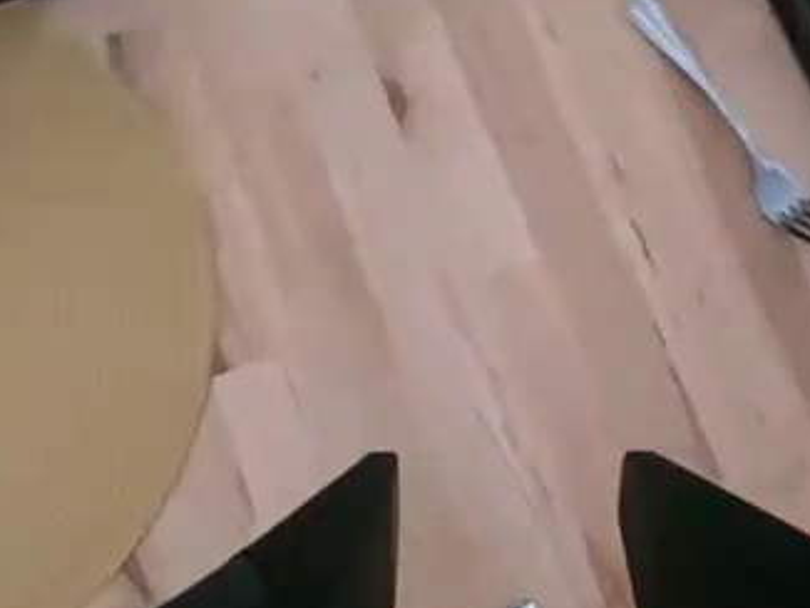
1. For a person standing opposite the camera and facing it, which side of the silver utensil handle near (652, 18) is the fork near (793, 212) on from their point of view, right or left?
left
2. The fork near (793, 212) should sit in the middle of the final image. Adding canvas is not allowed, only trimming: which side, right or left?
left
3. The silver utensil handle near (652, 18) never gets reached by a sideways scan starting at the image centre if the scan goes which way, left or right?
left
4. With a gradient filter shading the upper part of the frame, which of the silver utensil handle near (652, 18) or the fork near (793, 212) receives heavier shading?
the silver utensil handle
